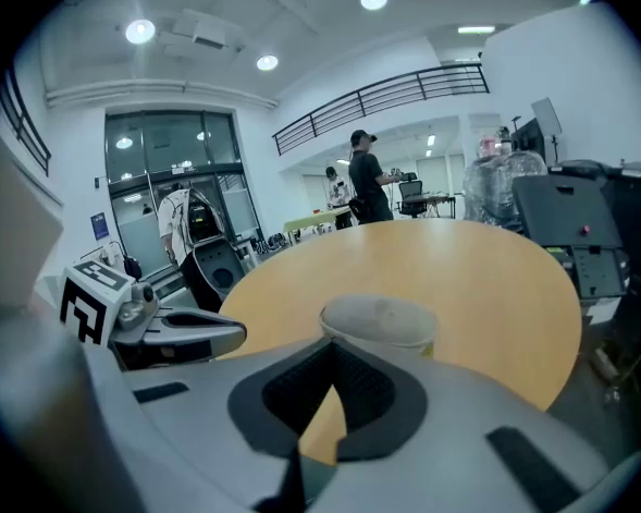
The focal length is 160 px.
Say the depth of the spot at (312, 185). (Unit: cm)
About 676.6 cm.
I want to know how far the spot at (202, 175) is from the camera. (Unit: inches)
149.4 in or so.
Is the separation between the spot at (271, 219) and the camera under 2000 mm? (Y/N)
N
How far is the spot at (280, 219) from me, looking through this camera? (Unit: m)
Maybe 5.607 m.
